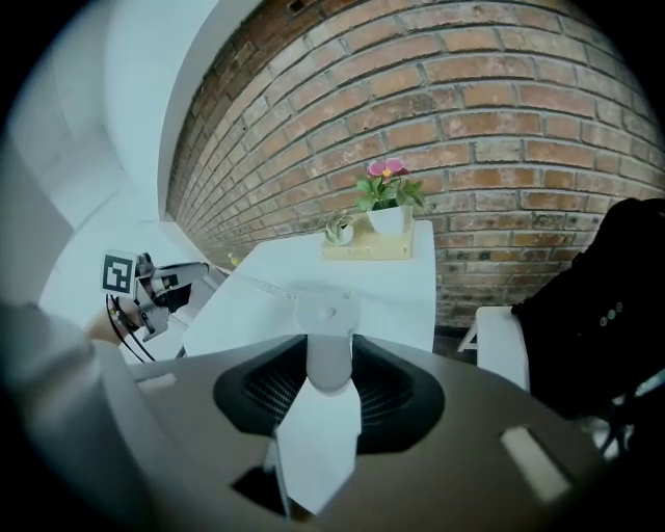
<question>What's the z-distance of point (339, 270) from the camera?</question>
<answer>37.8 cm.</answer>
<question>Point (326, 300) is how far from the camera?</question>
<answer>12.1 cm.</answer>
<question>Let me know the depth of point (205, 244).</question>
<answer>136.9 cm.</answer>
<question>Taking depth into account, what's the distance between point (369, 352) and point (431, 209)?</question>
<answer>40.2 cm.</answer>
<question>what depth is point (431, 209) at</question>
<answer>35.6 cm.</answer>
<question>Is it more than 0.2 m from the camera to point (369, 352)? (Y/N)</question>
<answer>N.</answer>
